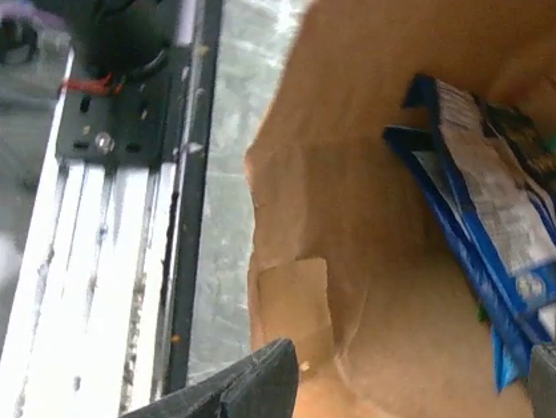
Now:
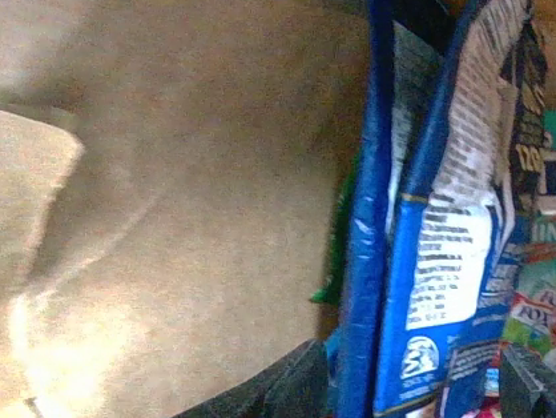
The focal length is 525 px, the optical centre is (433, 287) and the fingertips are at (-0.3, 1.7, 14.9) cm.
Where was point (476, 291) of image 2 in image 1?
[550, 242]
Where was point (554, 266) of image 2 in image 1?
out of view
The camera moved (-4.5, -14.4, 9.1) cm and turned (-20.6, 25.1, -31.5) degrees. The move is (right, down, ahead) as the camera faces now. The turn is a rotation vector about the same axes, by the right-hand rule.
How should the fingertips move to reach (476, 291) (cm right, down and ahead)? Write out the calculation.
Match in image 1: (550, 242)
Lens distortion: small
Corrected for the turn = (550, 242) rotated by (20.6, -25.1, 31.5) degrees = (388, 56)
Parallax in y = 56 - 291 = -235 px
Pixels from centre = 56 - 287 = -231 px
Depth = (focal length * move down - pixels from centre * move ahead) / parallax = (525 * (-14.4) - (-231) * 9.1) / (-235) = (-7560 - (-2102.1)) / (-235) = -5457.9 / (-235) = 23.2 cm
Right of the camera = (x - centre x) * depth / focal length = (476 - 433) * 23.2 / 525 = 1.9 cm
Down from the camera = (y - centre y) * depth / focal length = (291 - 287) * 23.2 / 525 = 0.2 cm
Offset = (right, down, depth) - fingertips = (1.9, 0.2, 23.2) - (-0.3, 1.7, 14.9) = (2.2, -1.5, 8.3) cm
Would closing now pinch that exact spot? no
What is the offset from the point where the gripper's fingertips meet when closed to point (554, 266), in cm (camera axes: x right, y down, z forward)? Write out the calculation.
Match in image 1: out of view, so can't triangulate
Depth ~ 28.4 cm
Right of the camera = (x - centre x) * depth / focal length = (554 - 433) * 28.4 / 525 = 6.5 cm
Down from the camera = (y - centre y) * depth / focal length = (266 - 287) * 28.4 / 525 = -1.1 cm
Offset = (right, down, depth) - fingertips = (6.5, -1.1, 28.4) - (-0.3, 1.7, 14.9) = (6.8, -2.8, 13.5) cm
Would closing now pinch that exact spot? no
